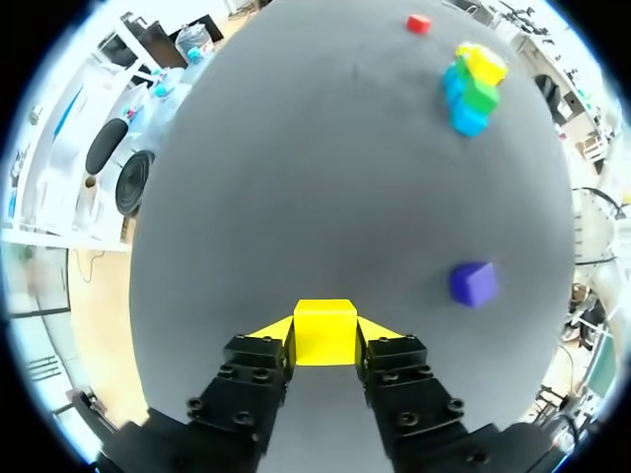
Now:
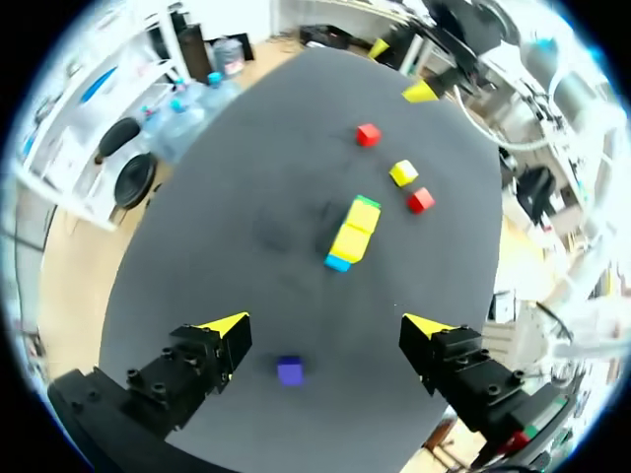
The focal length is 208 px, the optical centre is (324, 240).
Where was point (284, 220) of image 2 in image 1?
[384, 89]
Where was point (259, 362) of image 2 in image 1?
[426, 293]
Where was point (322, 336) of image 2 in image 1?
[487, 223]
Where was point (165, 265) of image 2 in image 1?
[209, 198]
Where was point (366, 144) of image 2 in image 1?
[422, 30]
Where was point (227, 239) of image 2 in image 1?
[314, 122]
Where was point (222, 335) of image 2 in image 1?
on the gripper
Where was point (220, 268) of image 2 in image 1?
[318, 161]
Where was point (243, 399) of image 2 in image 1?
hidden
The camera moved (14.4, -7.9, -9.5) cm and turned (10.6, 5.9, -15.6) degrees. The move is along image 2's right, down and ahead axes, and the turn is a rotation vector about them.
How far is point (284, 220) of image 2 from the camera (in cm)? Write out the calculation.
In image 1: (384, 89)
Lens distortion: too large to triangulate
Depth by eye ~ 30.5 cm
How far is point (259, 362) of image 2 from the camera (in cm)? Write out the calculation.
In image 1: (426, 293)
Lens distortion: too large to triangulate
Depth by eye ~ 24.9 cm
